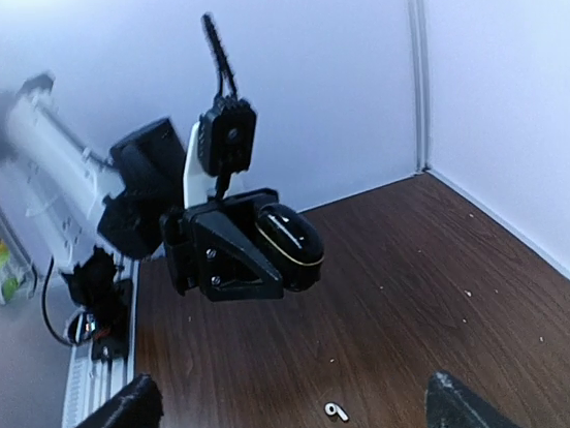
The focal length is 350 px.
Is the surface at (471,369) at a shallower depth than the surface at (103,315)?
yes
Is the surface at (487,242) at a shallower depth than the surface at (99,419)?
no
How much distance separates the camera from the surface at (453,52), in inches?
24.1 in
Work out how far the surface at (487,242) is from the surface at (103,315). I need it in inches.
27.3 in
In the actual world, the surface at (453,52) is how far from the surface at (99,419), in inches?
30.4 in
Q: distance between the surface at (466,25) and the surface at (279,312), in inches?
24.8 in
what depth is the surface at (466,25) at
I need it in inches.
21.5 in
